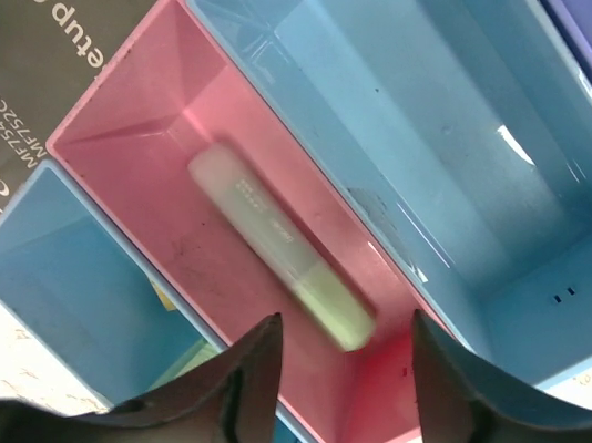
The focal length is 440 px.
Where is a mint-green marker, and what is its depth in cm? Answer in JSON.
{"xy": [281, 260], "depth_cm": 20.9}
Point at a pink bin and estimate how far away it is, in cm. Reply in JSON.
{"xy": [157, 111], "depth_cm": 18.7}
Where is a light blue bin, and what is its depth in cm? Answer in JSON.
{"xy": [68, 255], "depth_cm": 21.2}
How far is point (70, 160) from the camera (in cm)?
15.2
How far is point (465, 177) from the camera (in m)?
0.196
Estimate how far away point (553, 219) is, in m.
0.196
